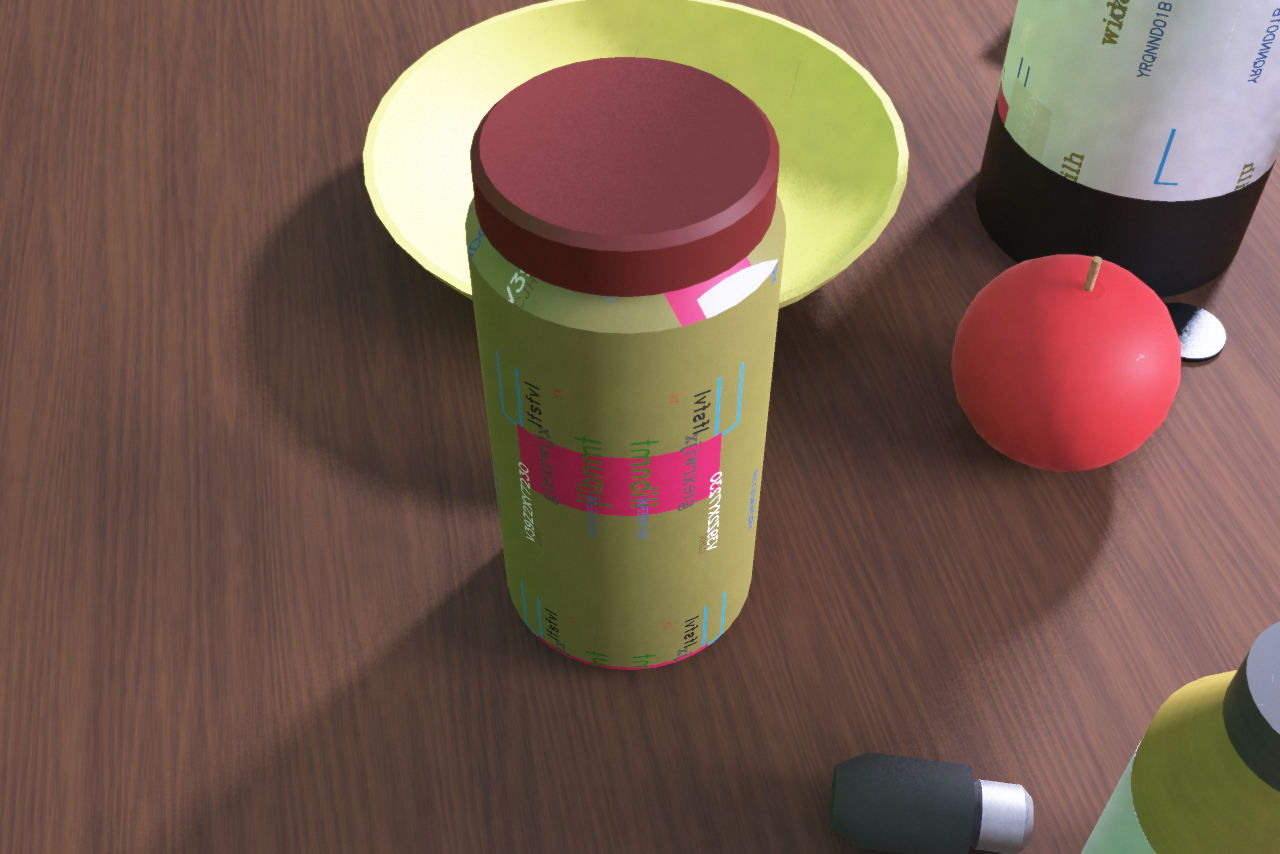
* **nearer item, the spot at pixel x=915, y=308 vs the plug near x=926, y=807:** The plug near x=926, y=807
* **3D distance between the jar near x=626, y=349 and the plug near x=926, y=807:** 12.7 cm
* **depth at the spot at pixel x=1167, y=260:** 43.8 cm
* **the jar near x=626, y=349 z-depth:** 26.7 cm
